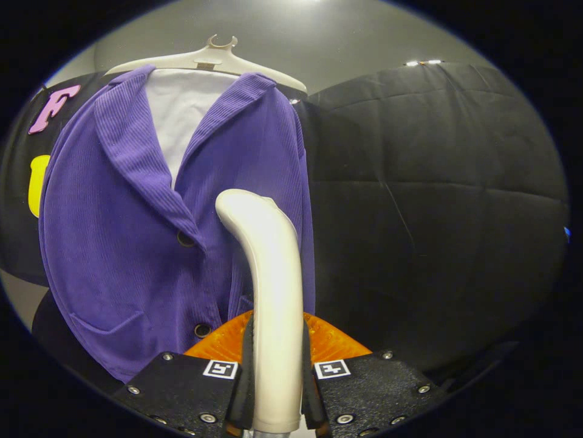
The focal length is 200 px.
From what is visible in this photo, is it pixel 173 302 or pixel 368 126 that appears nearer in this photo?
pixel 173 302

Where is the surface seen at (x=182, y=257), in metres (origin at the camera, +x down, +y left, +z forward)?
(0.043, 0.107, 0.172)

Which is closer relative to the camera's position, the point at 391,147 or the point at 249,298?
the point at 249,298

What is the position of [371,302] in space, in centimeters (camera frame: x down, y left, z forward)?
(29.9, -26.1, 55.0)

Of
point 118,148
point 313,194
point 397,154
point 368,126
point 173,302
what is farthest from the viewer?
point 313,194

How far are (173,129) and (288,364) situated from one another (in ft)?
0.880

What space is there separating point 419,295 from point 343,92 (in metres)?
0.957

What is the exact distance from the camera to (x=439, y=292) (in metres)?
0.393

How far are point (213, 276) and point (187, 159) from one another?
0.142 metres

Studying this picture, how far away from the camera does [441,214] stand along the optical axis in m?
0.423

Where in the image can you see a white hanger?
(211, 58)

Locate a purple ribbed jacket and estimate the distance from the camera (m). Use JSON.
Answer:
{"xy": [125, 243], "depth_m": 0.145}

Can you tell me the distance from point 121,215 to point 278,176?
18.8 cm

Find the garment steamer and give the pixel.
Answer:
(271, 274)

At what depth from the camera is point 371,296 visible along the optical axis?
0.552 meters

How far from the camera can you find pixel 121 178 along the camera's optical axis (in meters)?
0.139

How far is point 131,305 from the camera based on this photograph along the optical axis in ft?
0.466

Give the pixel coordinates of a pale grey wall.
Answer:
[308, 36]

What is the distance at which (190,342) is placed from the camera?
0.528 feet

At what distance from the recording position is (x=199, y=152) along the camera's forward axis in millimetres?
184

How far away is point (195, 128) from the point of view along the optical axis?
0.193 metres
